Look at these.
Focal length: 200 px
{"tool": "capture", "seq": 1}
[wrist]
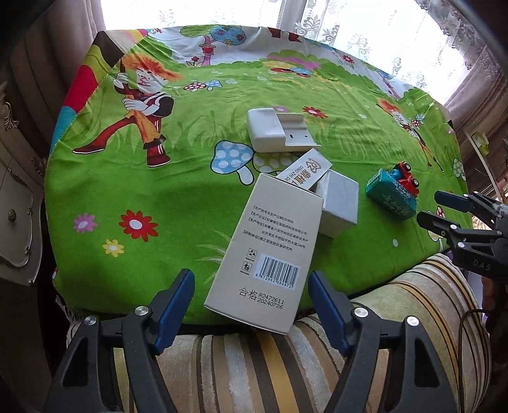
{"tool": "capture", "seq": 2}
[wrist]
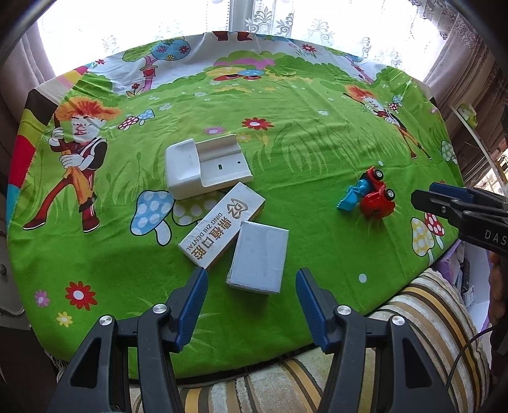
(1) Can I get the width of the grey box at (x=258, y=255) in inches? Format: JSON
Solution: {"estimate_in": 1.3}
